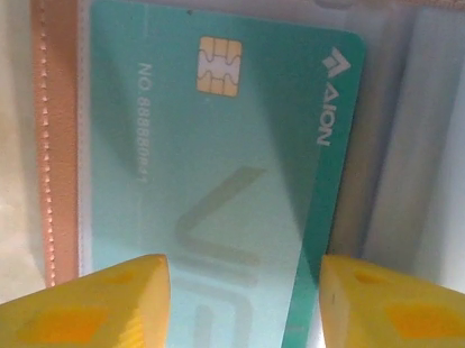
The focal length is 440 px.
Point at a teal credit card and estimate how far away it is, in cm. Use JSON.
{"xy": [216, 121], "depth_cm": 8.9}
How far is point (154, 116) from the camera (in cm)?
9.2
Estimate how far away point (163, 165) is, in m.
0.095
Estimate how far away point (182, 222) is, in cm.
9.8
